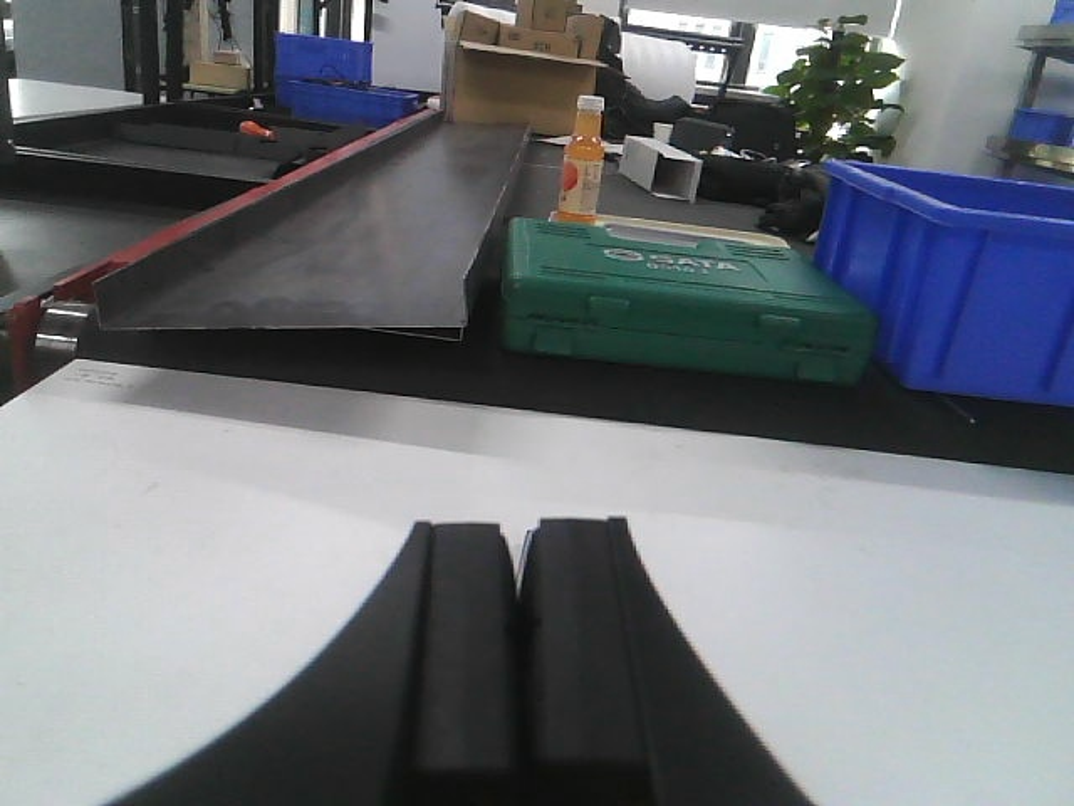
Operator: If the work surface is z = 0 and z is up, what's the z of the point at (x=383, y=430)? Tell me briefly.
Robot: It's 0.0 cm up.
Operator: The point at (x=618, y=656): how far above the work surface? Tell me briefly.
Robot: It's 25.2 cm up.
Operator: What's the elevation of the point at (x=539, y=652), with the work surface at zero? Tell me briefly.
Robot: Its height is 25.0 cm.
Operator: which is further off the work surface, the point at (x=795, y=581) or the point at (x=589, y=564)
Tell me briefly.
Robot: It's the point at (x=589, y=564).
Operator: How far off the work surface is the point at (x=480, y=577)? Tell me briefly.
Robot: Its height is 24.8 cm.
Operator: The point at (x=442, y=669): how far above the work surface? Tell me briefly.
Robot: Its height is 24.9 cm.
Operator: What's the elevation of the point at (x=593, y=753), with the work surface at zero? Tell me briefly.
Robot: Its height is 25.2 cm.
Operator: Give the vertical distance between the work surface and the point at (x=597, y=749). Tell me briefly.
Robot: It's 25.2 cm up.
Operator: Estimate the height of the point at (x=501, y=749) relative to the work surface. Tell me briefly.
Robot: It's 25.0 cm up.
